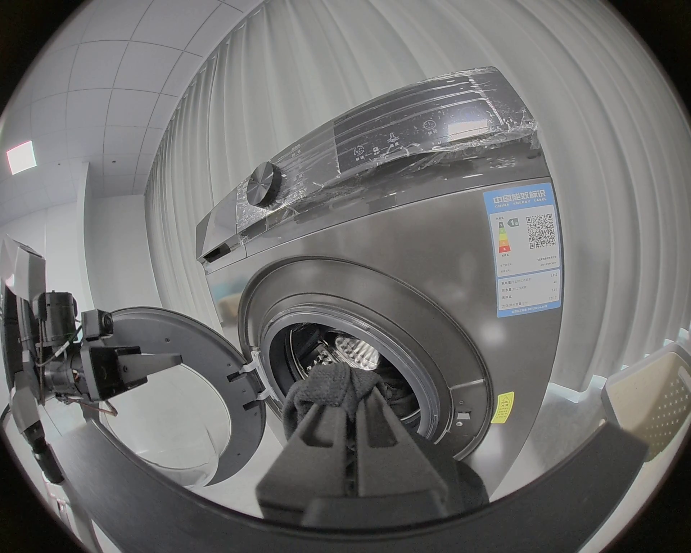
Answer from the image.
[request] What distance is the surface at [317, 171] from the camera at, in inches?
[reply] 7.1 in
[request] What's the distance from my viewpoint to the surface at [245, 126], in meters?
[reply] 0.739 m
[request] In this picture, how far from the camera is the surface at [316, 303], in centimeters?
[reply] 24.2 cm
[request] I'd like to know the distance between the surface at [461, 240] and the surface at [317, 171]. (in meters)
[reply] 0.154 m
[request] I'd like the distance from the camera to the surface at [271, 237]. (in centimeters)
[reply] 23.5 cm
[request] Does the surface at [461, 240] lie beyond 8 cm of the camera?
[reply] Yes
